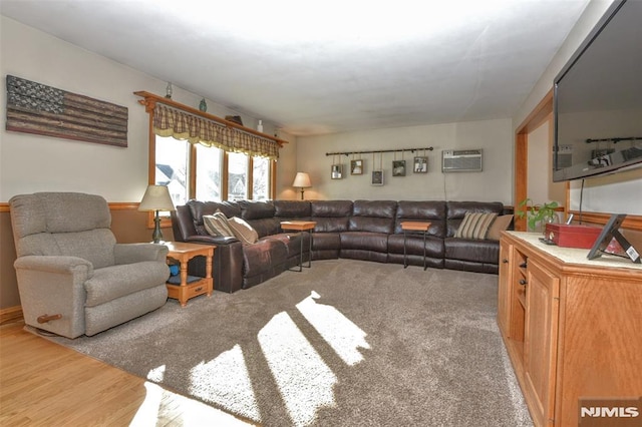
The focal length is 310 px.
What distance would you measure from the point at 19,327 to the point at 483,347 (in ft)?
10.7

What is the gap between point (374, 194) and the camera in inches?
233

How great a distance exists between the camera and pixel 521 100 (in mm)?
4039

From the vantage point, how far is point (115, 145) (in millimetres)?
3064

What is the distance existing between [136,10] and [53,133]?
1281mm

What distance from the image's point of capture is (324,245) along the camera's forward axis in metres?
4.77

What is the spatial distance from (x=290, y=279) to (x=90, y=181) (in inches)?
87.0

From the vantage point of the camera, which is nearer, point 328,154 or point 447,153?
point 447,153

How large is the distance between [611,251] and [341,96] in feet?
10.9

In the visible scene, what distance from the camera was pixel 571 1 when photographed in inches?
79.1

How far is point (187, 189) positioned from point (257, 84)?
62.7 inches

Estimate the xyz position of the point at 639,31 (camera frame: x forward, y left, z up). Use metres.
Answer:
(1.14, -1.17, 0.67)

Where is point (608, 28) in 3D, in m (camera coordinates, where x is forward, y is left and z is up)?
(1.35, -1.26, 0.81)

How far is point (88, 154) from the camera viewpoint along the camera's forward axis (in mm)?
2857

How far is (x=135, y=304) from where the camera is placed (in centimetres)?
224

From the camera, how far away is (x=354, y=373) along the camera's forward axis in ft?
5.40

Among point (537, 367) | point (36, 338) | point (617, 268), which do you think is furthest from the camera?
point (36, 338)

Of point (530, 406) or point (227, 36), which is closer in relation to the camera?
point (530, 406)

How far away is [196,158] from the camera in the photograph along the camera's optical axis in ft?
13.2

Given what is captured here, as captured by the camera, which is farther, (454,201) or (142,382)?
(454,201)

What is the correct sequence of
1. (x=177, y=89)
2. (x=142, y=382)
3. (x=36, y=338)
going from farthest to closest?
(x=177, y=89)
(x=36, y=338)
(x=142, y=382)

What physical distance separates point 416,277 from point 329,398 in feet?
8.40

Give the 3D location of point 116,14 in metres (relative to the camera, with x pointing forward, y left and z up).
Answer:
(2.23, 1.48, 1.44)
